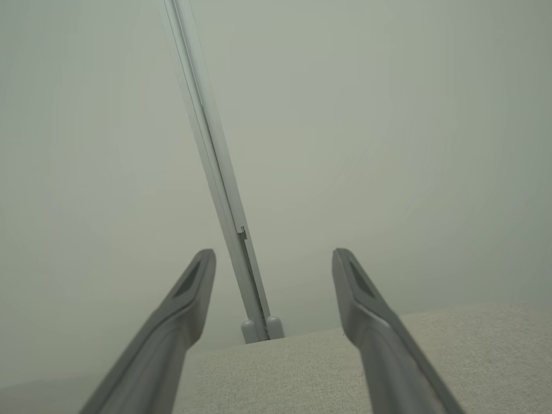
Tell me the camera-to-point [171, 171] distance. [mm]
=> 708 mm or so.
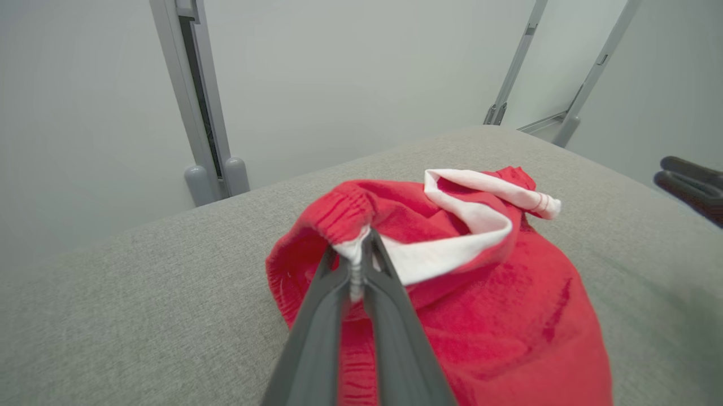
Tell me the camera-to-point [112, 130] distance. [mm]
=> 400 mm or so.
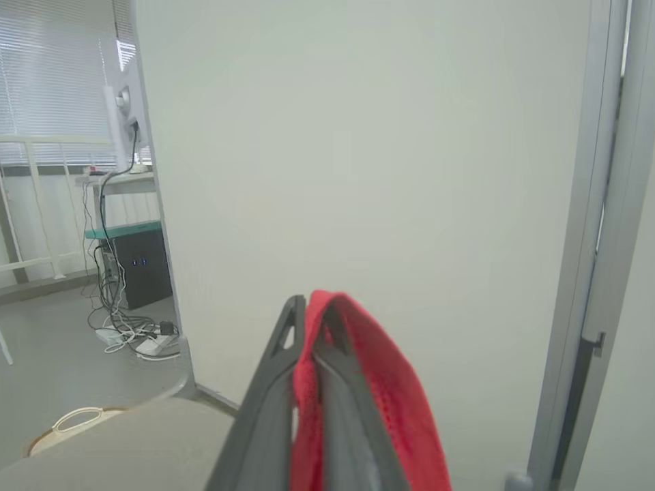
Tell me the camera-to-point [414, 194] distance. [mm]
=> 533 mm or so.
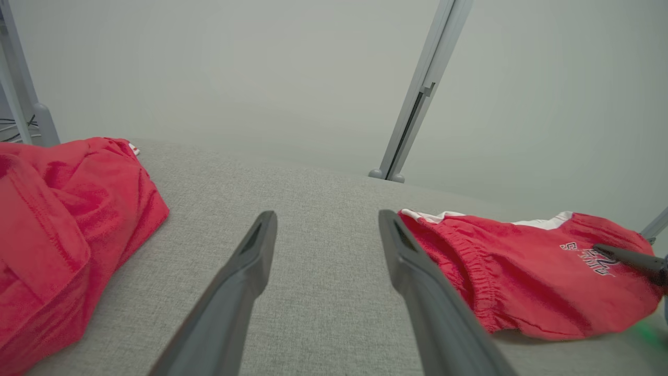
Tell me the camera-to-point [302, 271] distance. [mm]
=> 220 mm or so.
